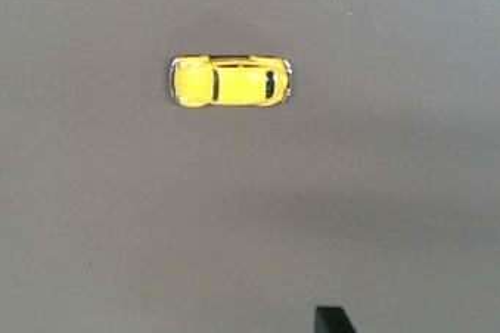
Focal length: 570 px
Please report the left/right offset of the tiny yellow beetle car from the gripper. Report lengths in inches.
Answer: 1.9 inches to the right
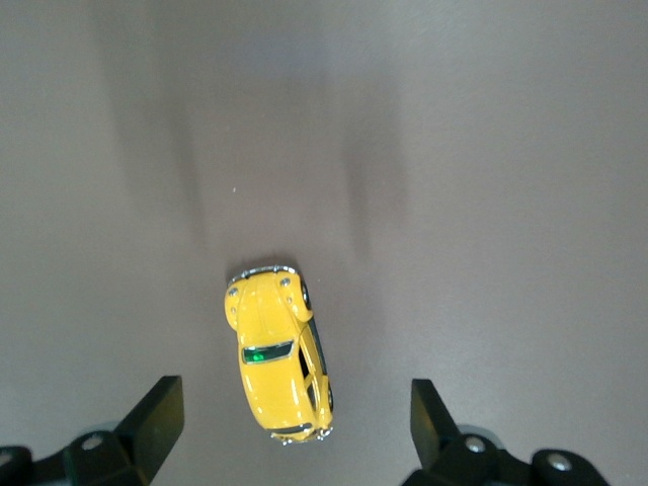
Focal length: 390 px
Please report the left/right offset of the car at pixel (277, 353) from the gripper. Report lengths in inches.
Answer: 0.6 inches to the left
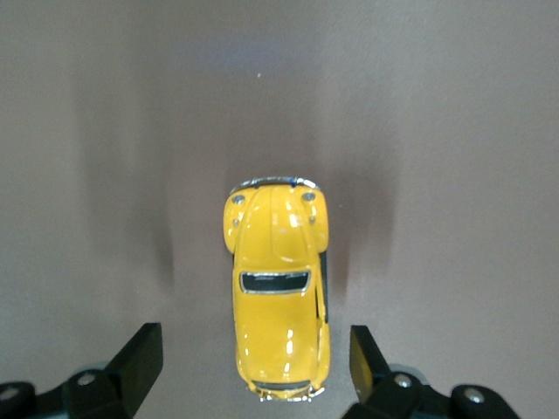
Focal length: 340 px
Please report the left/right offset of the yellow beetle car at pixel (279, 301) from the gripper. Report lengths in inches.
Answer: 0.4 inches to the right
